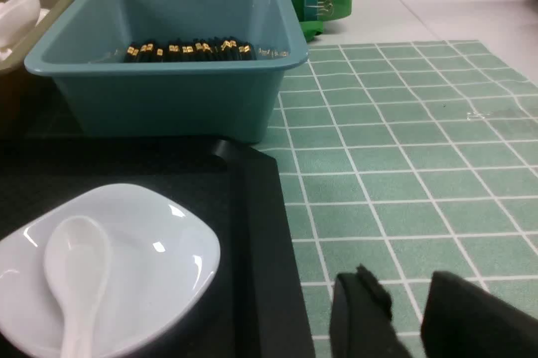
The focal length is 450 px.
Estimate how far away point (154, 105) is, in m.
0.37
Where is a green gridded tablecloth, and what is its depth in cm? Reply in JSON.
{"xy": [399, 164], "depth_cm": 36.7}
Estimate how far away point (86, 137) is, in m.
0.42
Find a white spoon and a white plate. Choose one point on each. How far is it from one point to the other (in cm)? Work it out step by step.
White spoon: at (74, 269), depth ≈ 27.7 cm
White plate: at (134, 259), depth ≈ 28.1 cm
Gap across the image ≈ 3.6 cm
Depth gap = 28.1 − 27.7 = 0.4 cm
Straight-line distance = √(gap across the image² + depth gap²) = √(3.6² + 0.4²) = 3.6 cm
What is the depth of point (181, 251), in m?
0.27
